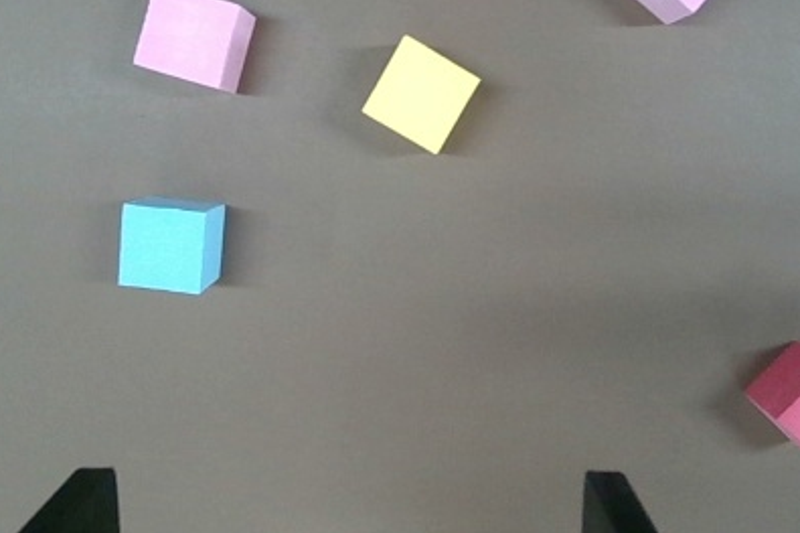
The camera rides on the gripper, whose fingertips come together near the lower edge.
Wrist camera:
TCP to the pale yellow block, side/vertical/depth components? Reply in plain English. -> Go 25 mm right, 115 mm up and 389 mm forward.
